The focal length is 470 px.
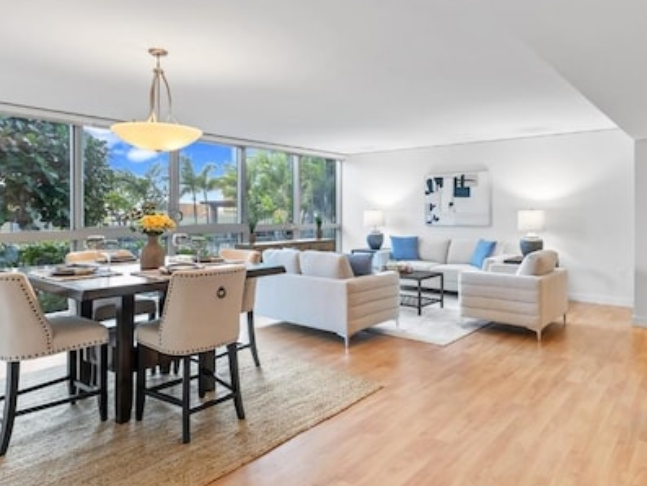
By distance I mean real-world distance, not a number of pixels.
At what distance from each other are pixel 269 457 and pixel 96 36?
2665 mm

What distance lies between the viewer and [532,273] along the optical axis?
4.57 metres

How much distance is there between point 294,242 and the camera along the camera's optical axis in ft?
26.1

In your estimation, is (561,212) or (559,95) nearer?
(559,95)

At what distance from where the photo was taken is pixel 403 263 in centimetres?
681

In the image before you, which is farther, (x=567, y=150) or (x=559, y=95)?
(x=567, y=150)

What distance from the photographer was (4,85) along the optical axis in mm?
4296

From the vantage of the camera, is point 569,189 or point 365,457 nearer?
point 365,457

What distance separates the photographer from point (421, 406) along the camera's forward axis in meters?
3.12

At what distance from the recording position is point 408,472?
238cm

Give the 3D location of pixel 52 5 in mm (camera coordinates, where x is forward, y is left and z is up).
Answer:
(2585, 1405, 1258)

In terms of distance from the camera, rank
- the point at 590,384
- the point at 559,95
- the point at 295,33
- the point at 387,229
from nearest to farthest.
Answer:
the point at 295,33, the point at 590,384, the point at 559,95, the point at 387,229

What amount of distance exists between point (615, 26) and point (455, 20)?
34.0 inches

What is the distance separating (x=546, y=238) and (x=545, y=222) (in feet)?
0.82

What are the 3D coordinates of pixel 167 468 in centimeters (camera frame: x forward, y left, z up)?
(254, 75, -110)

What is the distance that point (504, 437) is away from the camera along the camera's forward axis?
2650mm

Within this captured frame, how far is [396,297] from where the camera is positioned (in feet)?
16.2

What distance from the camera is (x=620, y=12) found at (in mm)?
1784

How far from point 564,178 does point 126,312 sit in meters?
5.77

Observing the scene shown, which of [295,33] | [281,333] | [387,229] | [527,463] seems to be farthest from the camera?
[387,229]

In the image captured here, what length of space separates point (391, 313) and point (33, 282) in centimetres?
307

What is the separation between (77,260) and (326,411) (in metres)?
2.47

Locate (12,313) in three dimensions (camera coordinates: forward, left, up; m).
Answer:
(2.73, 1.61, -0.36)
